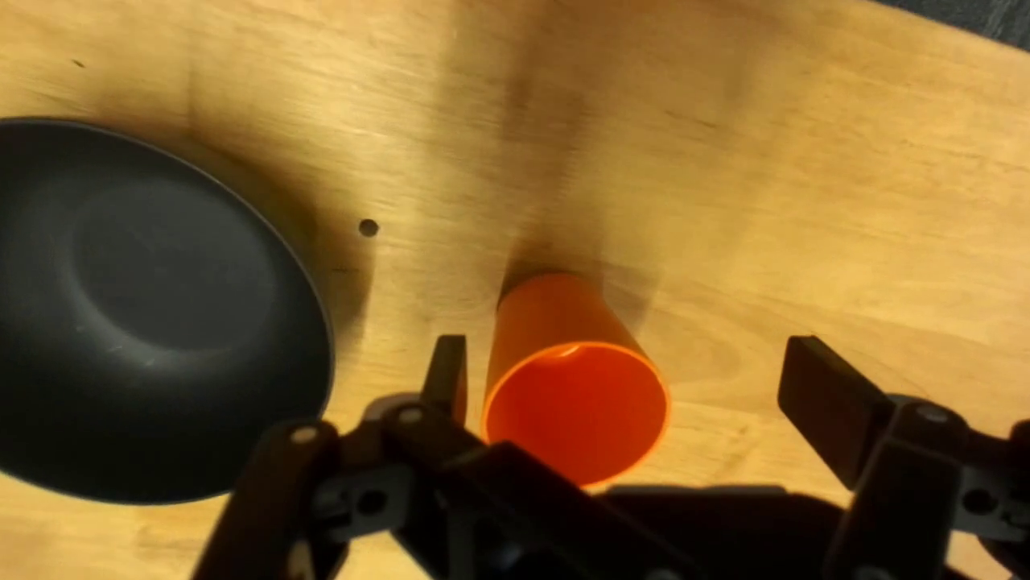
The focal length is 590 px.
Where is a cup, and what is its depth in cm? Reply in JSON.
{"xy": [577, 393], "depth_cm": 29.4}
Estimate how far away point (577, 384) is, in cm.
30.0
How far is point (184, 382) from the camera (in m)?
0.306
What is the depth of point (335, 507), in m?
0.107
